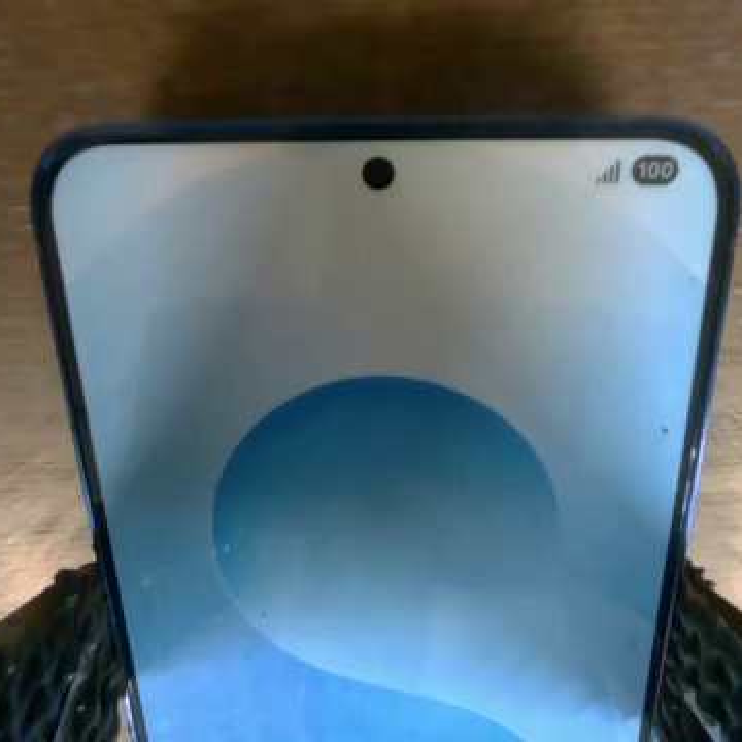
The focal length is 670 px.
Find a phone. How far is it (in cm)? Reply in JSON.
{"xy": [388, 310], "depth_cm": 7.4}
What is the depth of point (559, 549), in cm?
8.3
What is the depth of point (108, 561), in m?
0.084
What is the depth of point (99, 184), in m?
0.070
